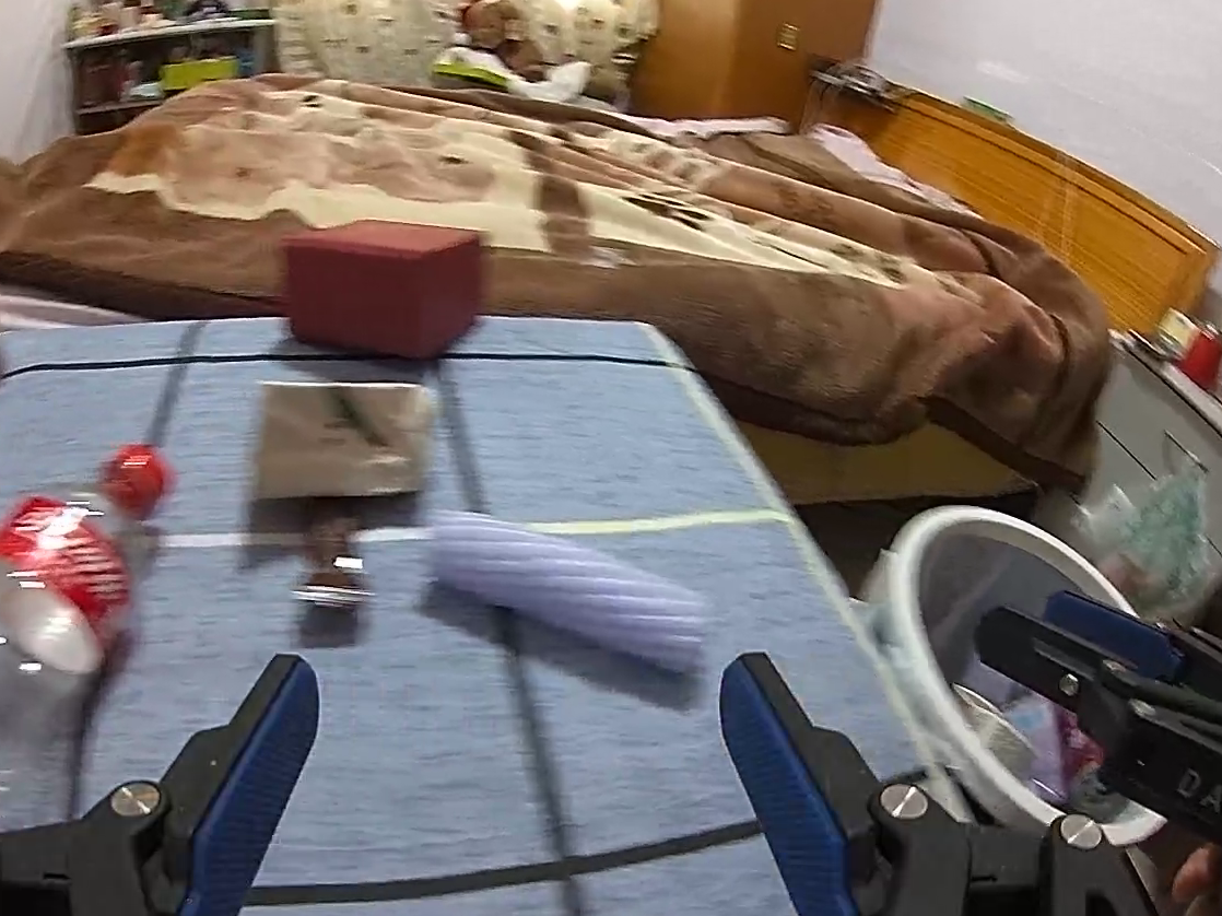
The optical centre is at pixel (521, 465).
> Determine the 3D coordinates of the lilac ribbed roll in the camera frame, defined as x right, y down, z forward, and express them in millimetres.
[19, 35, 247]
> camera frame is x right, y down, z forward. where is the small shiny wrapper, in millimetres?
[-72, 31, 252]
